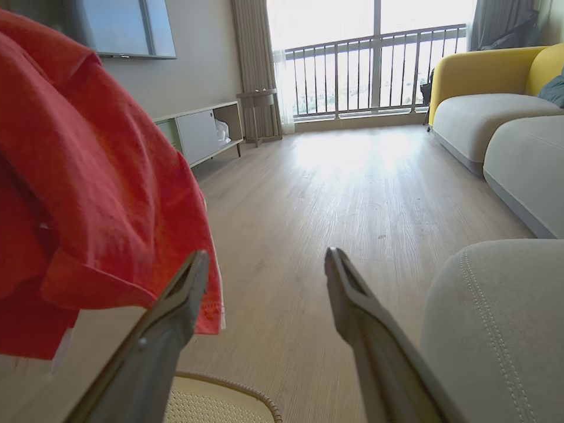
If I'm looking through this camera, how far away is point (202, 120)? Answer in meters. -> 1.996
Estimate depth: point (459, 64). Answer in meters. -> 2.187
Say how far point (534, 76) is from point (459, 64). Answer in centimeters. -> 47.9
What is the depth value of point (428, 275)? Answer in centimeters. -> 90.9
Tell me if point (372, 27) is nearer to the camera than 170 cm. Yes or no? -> No.
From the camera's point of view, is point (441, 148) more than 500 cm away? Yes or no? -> No.
